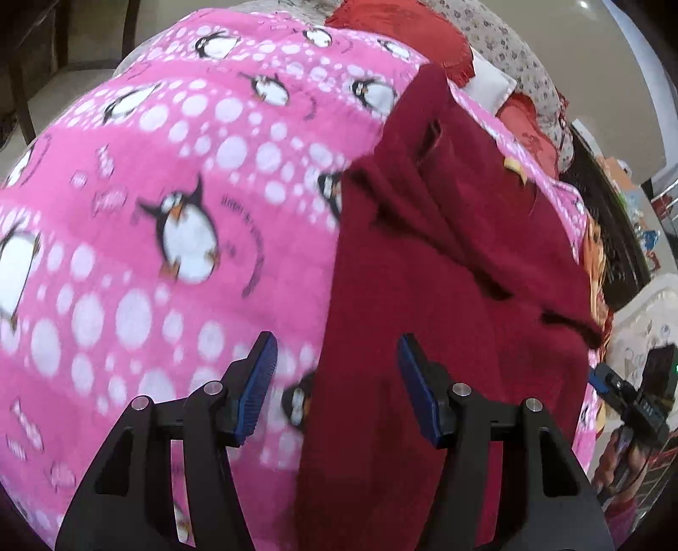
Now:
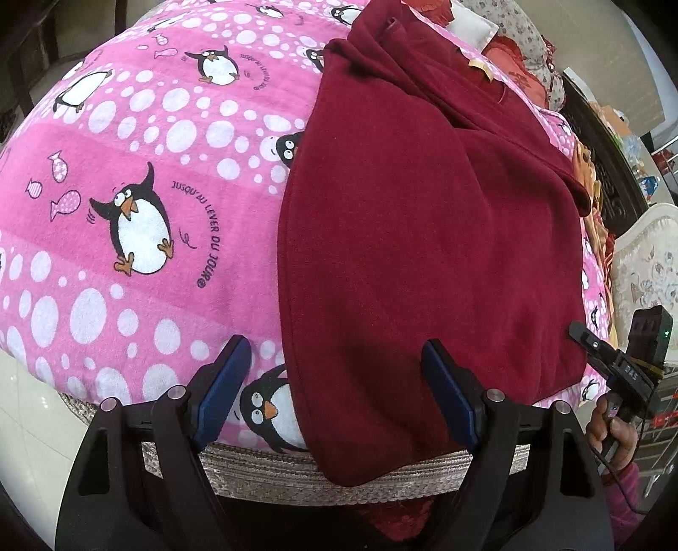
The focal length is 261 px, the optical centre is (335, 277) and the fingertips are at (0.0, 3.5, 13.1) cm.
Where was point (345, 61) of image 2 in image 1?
[371, 205]
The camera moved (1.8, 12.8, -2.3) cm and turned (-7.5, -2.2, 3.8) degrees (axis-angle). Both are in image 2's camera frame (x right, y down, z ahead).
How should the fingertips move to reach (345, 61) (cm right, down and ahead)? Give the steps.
Same point in image 1: (371, 205)
Lens distortion: too large to triangulate
Depth by eye ≈ 17.7 cm
Right of the camera ≈ 0.9 cm
Down from the camera ≈ -19.6 cm
From the fingertips = (right, down, depth) - fingertips = (0.9, -19.6, 17.7) - (0.0, 3.5, 13.1) = (0.9, -23.1, 4.6) cm
Between the fingers? no
